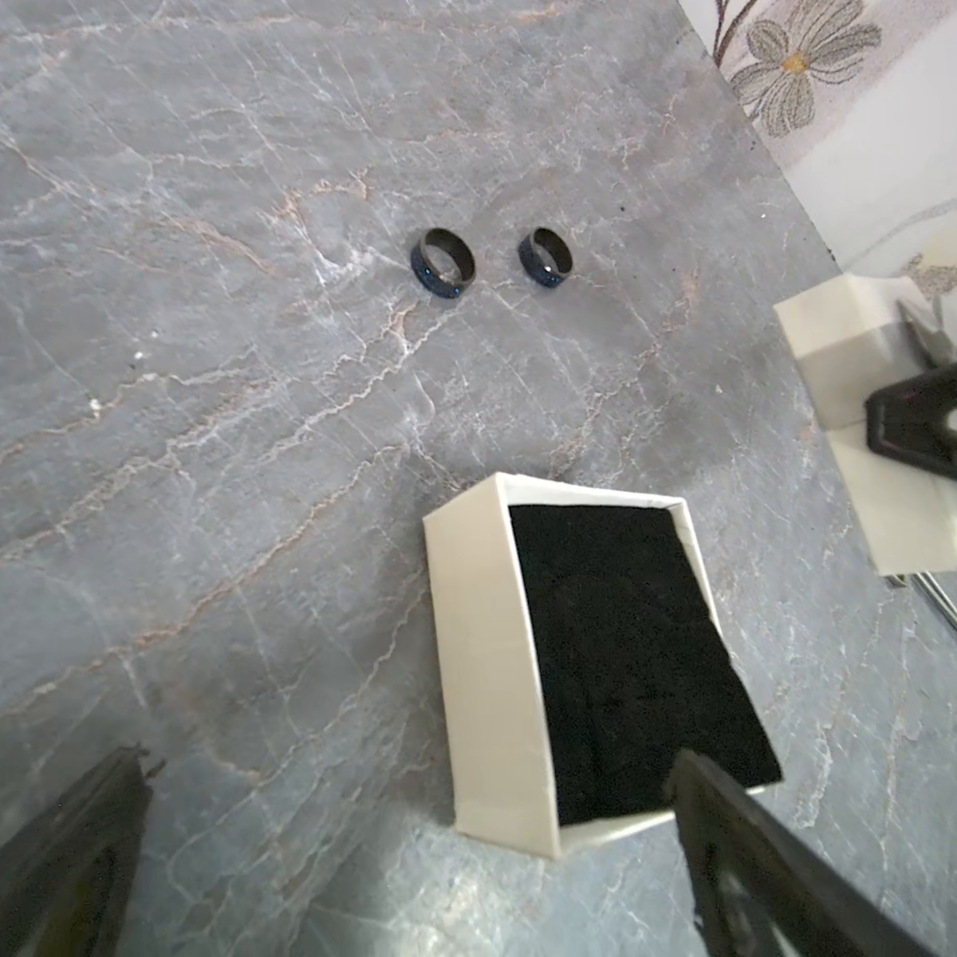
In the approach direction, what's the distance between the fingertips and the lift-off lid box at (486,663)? 1.0 inches
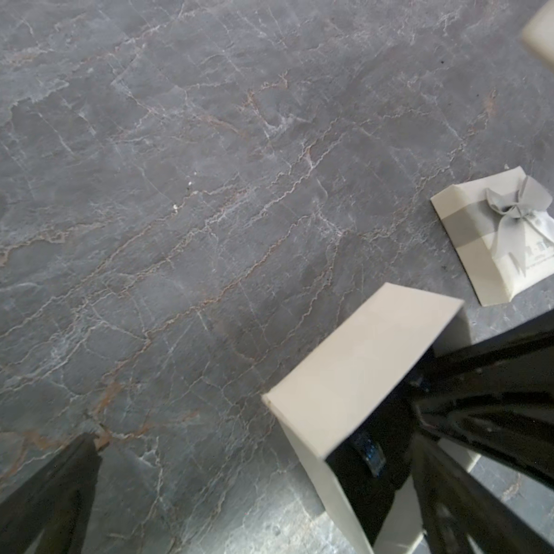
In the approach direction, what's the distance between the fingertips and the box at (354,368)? 0.7 inches
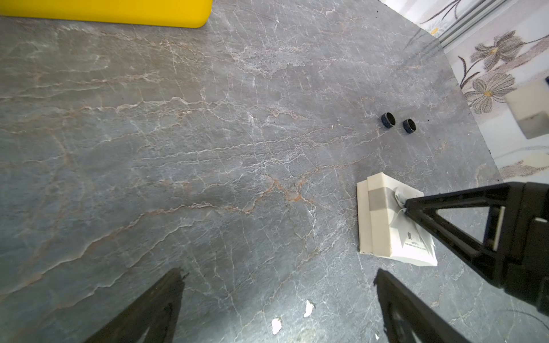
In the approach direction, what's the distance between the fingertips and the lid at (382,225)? 2.9 inches
